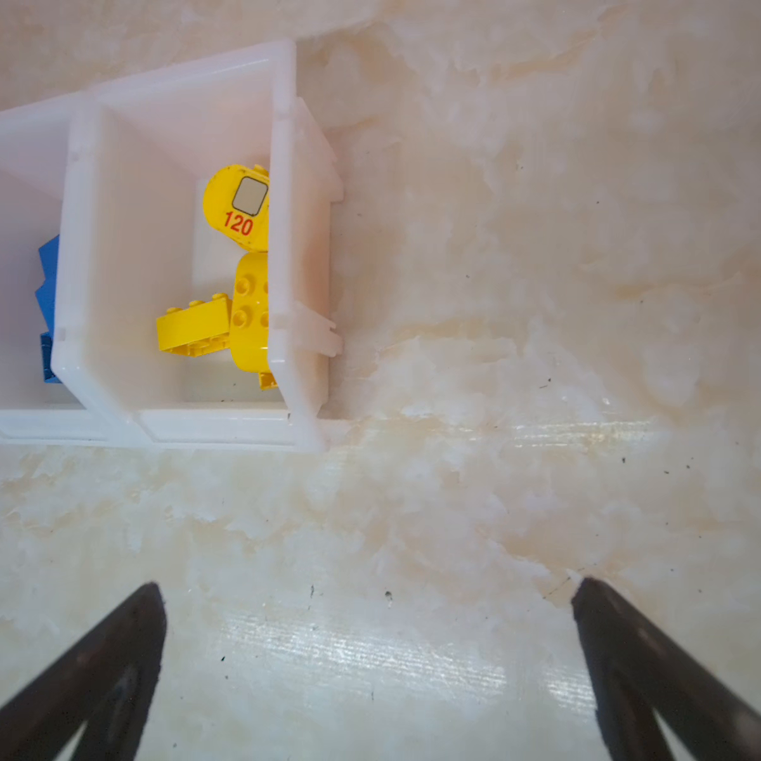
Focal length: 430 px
* **the rounded yellow lego at (234, 196) in-plane gripper correction:** 3 in to the left; 2 in up
* **remaining stroke from the fingertips to the rounded yellow lego at (234, 196):** 8 in
